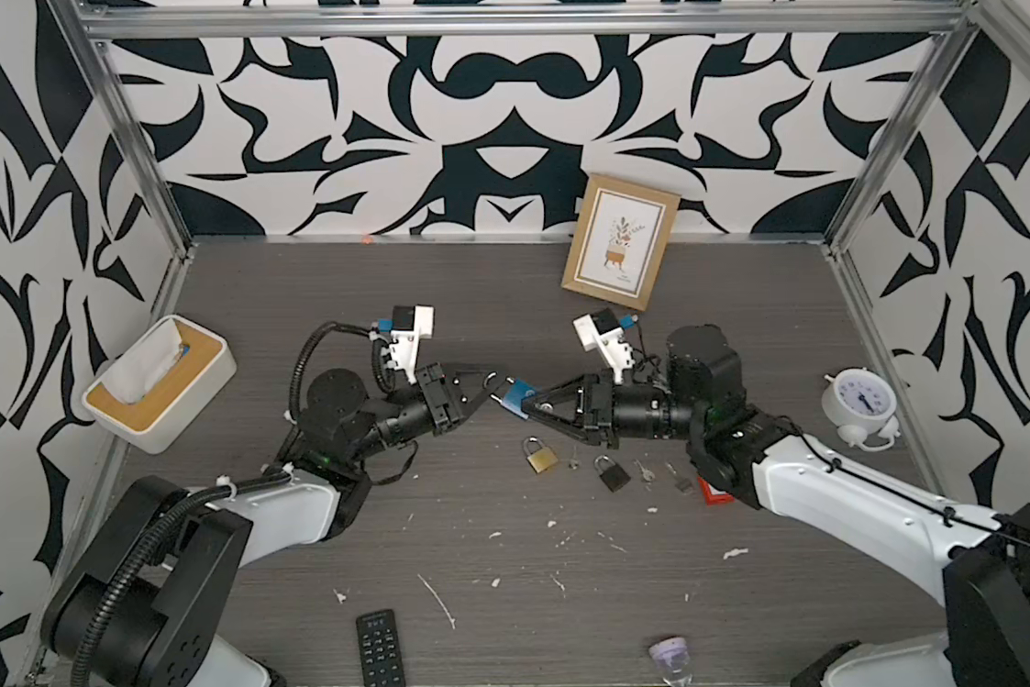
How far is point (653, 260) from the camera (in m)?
1.101
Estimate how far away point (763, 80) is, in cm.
105.3
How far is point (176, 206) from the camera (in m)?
1.230
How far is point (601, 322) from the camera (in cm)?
77.7
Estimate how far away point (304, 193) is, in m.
1.208
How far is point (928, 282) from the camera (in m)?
1.043
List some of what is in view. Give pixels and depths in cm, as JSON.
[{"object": "brass padlock", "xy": [543, 459], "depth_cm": 97.5}, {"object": "wooden picture frame", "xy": [621, 237], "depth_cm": 111.7}, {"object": "white alarm clock", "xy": [861, 404], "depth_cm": 100.1}]
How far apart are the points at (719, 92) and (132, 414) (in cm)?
97.5
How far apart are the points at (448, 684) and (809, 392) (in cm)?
67.0
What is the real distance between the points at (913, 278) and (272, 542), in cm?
101.7
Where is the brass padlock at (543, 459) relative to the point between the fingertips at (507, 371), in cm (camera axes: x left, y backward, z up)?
-5.8, -19.5, -14.0
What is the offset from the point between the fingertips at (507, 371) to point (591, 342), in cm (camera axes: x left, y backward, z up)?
-9.2, 1.1, 3.3
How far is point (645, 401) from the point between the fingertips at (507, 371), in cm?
15.6
